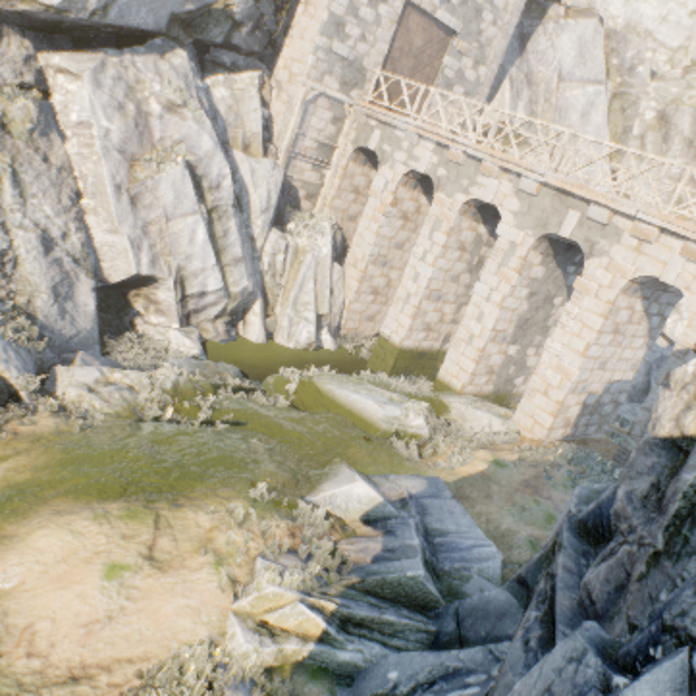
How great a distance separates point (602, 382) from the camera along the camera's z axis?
56.5ft

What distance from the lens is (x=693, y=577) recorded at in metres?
4.15

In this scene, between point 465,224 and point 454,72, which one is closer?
point 465,224

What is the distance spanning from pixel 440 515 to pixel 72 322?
408 inches

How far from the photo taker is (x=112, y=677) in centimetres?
781

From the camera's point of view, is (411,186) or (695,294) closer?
(695,294)

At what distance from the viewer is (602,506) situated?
25.3 ft

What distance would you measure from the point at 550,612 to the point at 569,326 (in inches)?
425

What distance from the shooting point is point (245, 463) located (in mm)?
11705

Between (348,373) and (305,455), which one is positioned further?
(348,373)

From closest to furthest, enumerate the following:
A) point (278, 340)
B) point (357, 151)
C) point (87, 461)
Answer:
point (87, 461)
point (278, 340)
point (357, 151)

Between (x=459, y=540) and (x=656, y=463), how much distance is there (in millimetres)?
5815

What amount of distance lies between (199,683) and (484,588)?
4699 mm

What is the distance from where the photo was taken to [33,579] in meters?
8.85

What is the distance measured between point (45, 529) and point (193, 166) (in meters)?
12.1

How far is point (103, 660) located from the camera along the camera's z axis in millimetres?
7999

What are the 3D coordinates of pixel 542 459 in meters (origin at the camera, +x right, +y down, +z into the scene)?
(4.77, 2.70, 14.68)

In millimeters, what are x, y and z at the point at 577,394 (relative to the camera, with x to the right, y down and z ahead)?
(6386, 1269, 16564)

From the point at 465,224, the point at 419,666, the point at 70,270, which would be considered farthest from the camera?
the point at 465,224

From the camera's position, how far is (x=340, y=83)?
22068 mm

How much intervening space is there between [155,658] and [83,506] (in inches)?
121

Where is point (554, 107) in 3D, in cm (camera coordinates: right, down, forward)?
(1005, -1164, 2860)

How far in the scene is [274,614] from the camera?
28.7ft
